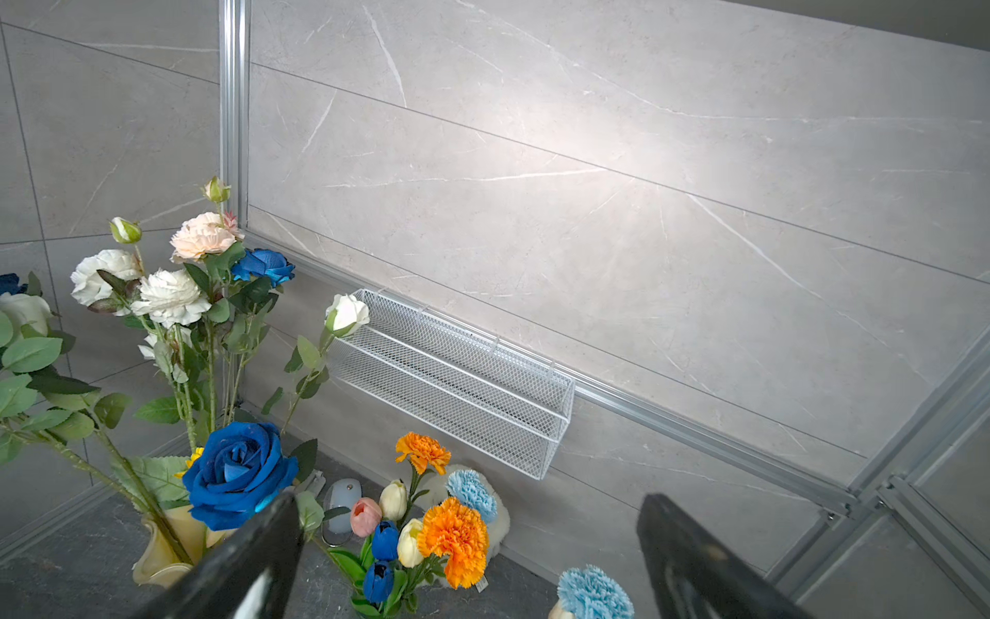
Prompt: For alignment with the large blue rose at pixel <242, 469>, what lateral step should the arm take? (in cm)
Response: left 16.9 cm

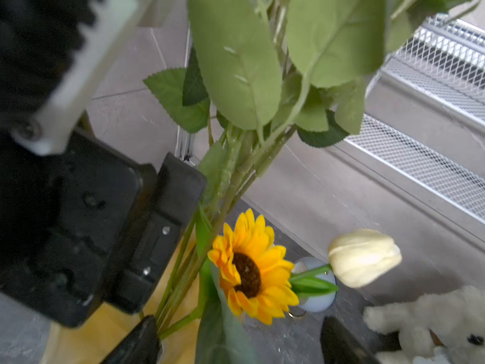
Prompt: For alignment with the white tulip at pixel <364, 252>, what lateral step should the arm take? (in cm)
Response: right 8.5 cm

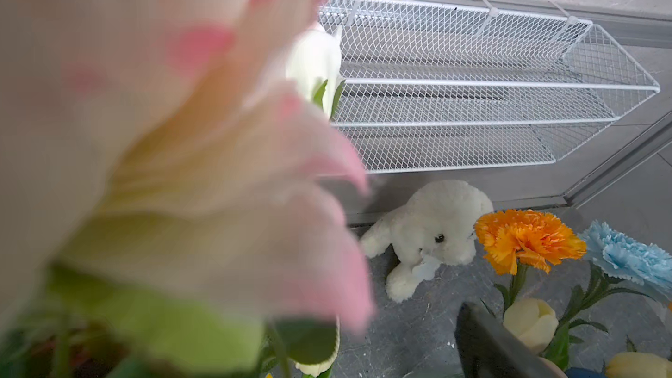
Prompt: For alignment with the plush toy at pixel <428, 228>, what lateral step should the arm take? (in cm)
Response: right 16.3 cm

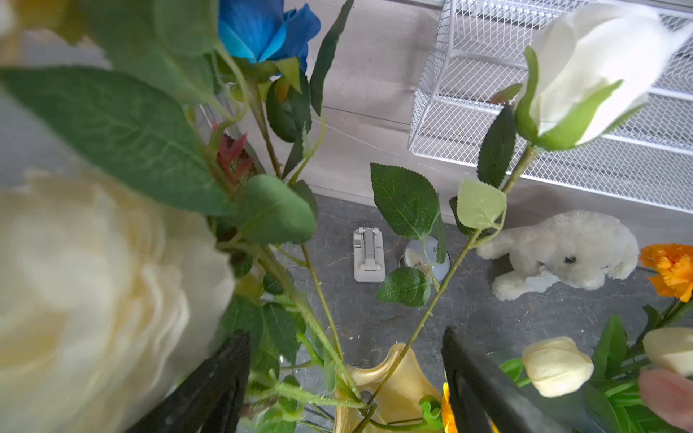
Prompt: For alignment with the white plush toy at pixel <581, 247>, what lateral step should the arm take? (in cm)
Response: right 34.7 cm

